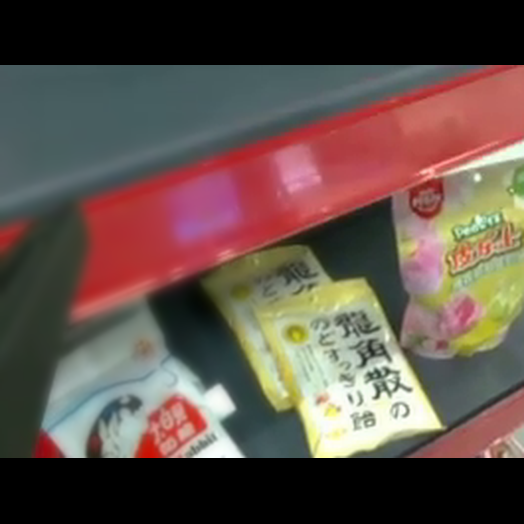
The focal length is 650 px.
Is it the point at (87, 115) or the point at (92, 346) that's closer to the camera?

point at (87, 115)

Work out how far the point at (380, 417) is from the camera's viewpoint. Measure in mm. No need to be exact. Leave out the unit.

608

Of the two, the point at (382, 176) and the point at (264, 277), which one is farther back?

point at (264, 277)

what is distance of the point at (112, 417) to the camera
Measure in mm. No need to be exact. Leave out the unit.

583

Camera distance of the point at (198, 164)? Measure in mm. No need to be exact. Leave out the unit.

240

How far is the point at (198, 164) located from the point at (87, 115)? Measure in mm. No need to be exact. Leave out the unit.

55

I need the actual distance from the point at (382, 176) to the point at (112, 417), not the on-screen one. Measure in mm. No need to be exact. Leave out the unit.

403

